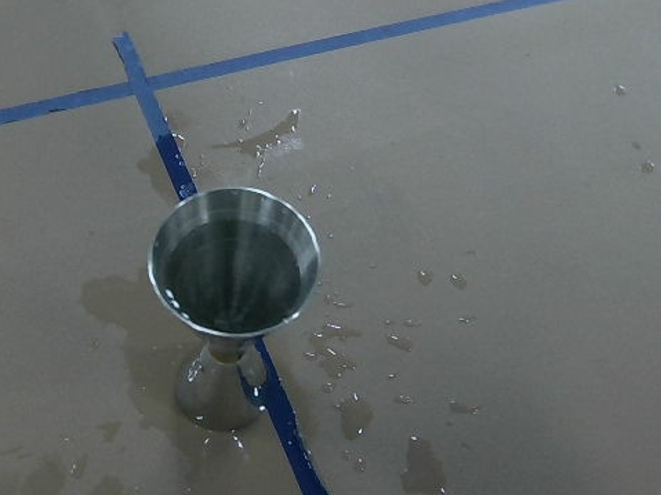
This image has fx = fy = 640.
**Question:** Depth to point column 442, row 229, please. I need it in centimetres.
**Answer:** 33.8

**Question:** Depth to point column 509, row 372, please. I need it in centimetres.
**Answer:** 30.4

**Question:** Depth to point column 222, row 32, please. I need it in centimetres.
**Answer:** 38.0

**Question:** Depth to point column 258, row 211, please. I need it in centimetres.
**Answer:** 19.3

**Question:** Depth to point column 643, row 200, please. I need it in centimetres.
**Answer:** 37.3

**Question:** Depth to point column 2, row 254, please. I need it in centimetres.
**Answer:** 28.7

